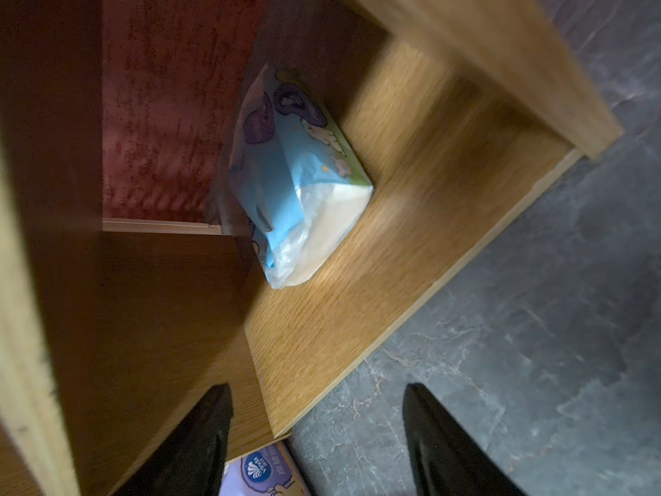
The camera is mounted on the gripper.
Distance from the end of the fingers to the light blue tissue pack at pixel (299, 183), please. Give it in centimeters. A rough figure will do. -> 10 cm
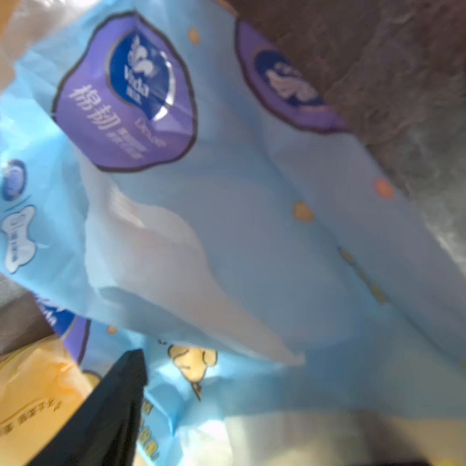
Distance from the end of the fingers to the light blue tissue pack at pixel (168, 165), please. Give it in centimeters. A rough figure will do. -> 6 cm
